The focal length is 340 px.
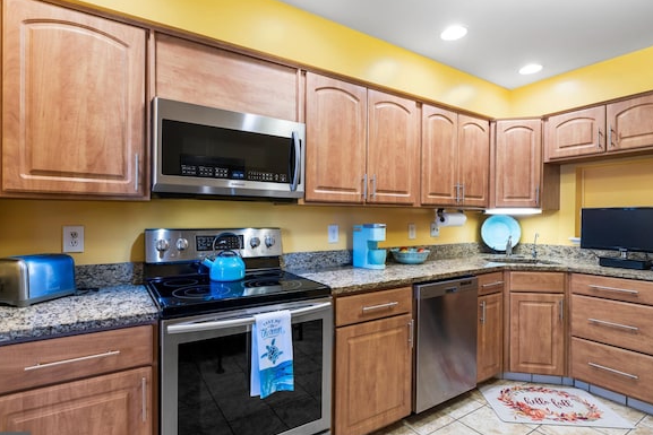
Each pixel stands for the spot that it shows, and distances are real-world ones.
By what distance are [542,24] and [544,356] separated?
7.50 ft

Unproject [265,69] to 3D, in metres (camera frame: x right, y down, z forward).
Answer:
(-0.33, -0.80, 1.79)

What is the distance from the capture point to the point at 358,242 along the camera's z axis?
2.31m

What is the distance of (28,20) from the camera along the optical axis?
125 cm

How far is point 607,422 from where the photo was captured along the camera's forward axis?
2.09 metres

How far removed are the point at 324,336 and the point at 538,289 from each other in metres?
1.81

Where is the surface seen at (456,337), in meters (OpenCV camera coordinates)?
(0.82, 0.76, 2.18)

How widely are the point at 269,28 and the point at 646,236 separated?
2858mm

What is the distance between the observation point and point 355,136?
2100mm

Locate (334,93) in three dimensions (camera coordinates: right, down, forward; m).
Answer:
(0.04, -0.75, 2.02)

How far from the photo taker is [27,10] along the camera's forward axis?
125 cm

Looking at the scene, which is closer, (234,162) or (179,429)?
(179,429)

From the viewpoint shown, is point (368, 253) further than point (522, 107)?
No

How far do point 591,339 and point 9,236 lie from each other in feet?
11.2

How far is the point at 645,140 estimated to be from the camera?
94.8 inches

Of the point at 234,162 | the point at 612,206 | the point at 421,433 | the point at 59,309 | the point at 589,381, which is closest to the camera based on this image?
the point at 59,309

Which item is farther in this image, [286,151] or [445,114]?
[445,114]

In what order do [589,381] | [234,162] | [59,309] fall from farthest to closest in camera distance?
1. [589,381]
2. [234,162]
3. [59,309]

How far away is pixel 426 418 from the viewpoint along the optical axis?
2.10 m

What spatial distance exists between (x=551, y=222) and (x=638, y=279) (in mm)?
1003

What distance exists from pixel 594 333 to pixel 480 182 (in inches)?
51.3

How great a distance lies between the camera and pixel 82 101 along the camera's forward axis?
1.35 meters

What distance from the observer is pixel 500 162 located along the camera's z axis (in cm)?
291
